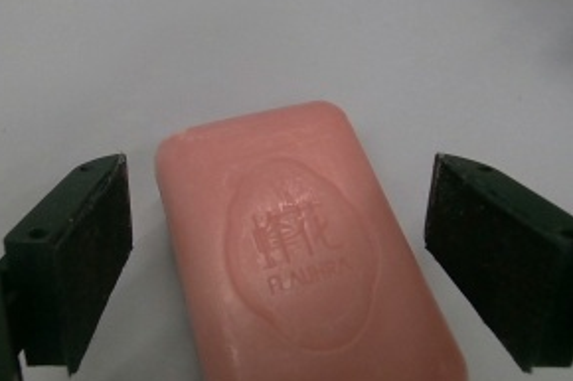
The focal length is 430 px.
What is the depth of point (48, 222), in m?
0.070
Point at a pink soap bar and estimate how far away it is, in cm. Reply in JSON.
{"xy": [315, 318], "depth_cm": 8.6}
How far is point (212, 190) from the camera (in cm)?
9.9
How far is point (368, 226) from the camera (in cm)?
9.6
